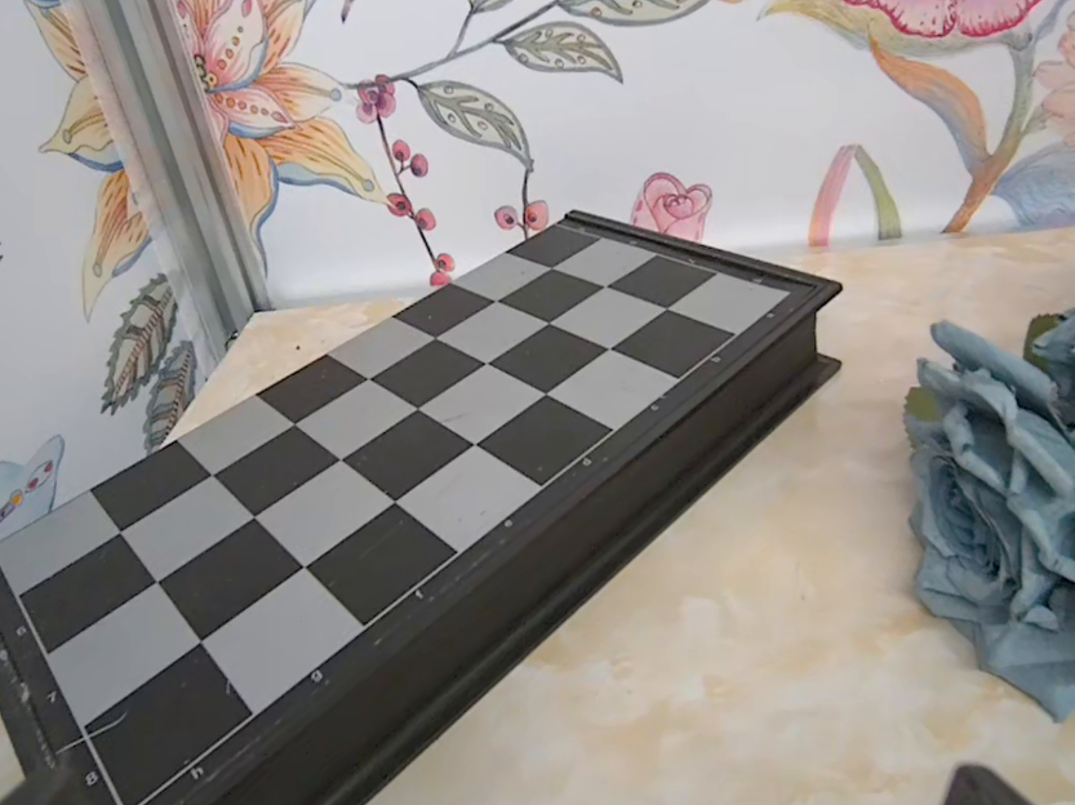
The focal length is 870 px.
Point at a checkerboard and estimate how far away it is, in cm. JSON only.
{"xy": [230, 587], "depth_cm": 27.1}
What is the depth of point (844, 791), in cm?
22.2
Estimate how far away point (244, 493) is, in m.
0.310
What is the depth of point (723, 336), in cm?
33.9
